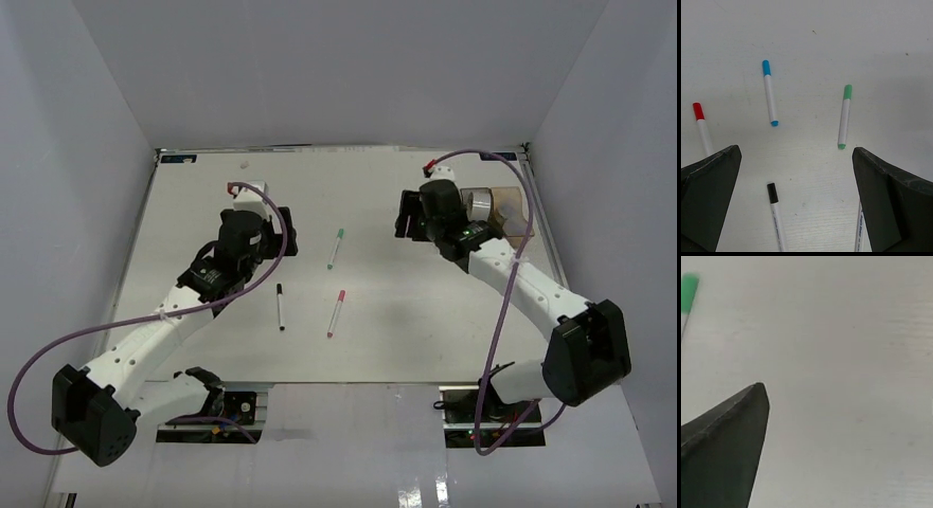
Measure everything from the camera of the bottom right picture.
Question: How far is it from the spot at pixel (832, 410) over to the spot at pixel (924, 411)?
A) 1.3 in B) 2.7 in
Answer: B

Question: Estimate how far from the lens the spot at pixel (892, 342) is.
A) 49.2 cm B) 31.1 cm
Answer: B

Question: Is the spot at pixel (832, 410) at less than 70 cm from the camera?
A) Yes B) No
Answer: A

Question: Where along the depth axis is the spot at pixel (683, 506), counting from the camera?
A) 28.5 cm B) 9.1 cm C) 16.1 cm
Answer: B

